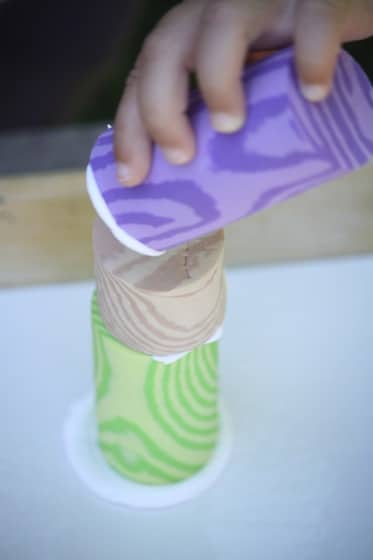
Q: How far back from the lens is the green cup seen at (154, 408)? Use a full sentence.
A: From where the picture was taken, the green cup seen at (154, 408) is about 0.377 metres away.
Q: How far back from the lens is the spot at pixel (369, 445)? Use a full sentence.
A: From where the picture was taken, the spot at pixel (369, 445) is about 0.411 metres away.
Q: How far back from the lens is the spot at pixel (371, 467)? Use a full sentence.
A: From where the picture was taken, the spot at pixel (371, 467) is about 0.404 metres away.
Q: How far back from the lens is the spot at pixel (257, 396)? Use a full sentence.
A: From where the picture was taken, the spot at pixel (257, 396) is about 0.428 metres away.
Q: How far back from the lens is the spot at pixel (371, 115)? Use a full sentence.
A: From where the picture was taken, the spot at pixel (371, 115) is about 0.306 metres away.
